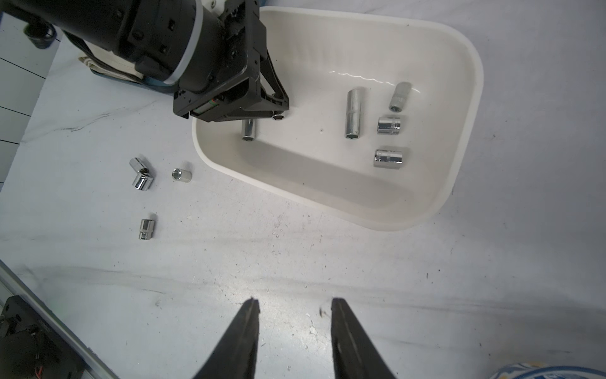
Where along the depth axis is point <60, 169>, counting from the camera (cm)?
~37.5 cm.

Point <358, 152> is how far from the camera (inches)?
~9.3 in.

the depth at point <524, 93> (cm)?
~20.4 cm.

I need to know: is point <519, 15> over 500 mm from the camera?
No.

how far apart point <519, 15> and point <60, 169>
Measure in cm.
~67.7 cm.

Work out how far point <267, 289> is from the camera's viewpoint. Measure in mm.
~248 mm.

